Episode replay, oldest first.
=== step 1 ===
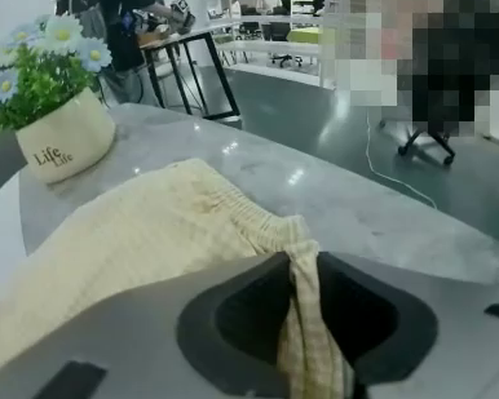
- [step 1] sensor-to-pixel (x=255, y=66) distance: 105 in
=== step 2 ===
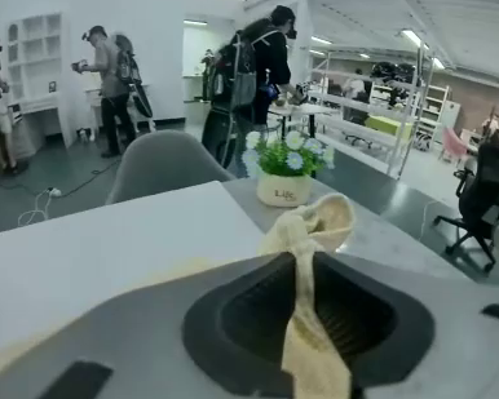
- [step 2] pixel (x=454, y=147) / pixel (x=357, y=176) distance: 130 in
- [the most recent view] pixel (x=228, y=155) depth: 48 in
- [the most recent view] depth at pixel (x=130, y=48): 93 in
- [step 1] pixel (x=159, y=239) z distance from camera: 6 in
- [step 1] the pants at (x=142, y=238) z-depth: 6 in
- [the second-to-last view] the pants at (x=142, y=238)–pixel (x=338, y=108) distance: 74 in
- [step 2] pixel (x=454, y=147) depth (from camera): 106 in
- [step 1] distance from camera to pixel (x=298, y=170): 7 in
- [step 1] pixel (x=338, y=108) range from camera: 61 in
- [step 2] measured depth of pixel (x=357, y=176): 81 in
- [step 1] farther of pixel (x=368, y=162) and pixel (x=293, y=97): pixel (x=293, y=97)
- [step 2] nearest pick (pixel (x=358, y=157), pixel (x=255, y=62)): pixel (x=255, y=62)
